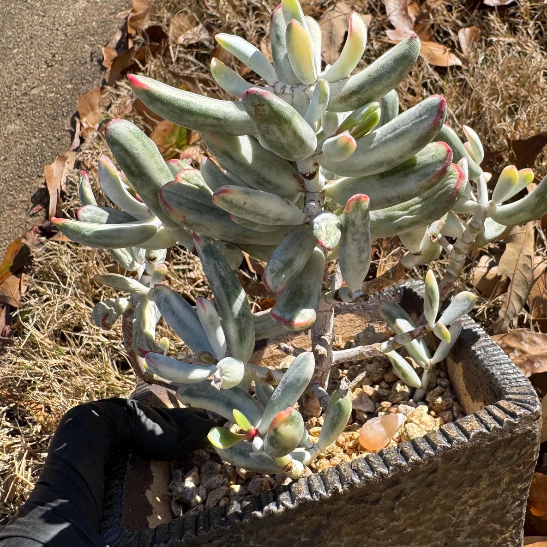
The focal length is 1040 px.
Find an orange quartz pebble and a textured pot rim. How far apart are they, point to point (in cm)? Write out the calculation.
Orange quartz pebble: at (380, 431), depth ≈ 35.2 cm
Textured pot rim: at (345, 473), depth ≈ 32.2 cm
Offset in the image plane ≈ 1.5 cm
Depth offset = 35.2 - 32.2 = 3.0 cm
Straight-line distance = √(offset in the image plane² + depth offset²) = √(1.5² + 3.0²) = 3.4 cm
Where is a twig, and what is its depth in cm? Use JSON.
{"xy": [378, 347], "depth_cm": 34.8}
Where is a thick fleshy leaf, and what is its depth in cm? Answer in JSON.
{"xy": [397, 179], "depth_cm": 30.0}
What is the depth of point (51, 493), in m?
0.337
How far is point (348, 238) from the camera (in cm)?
29.3
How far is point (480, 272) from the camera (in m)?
0.502
